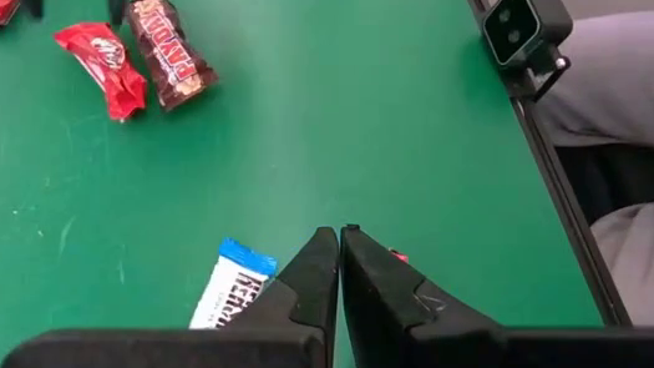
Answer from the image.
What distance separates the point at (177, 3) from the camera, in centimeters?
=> 29.1 cm
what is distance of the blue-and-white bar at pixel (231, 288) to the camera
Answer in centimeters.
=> 22.0 cm
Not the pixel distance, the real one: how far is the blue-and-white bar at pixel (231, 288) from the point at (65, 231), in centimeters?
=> 10.4 cm
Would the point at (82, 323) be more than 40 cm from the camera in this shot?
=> no
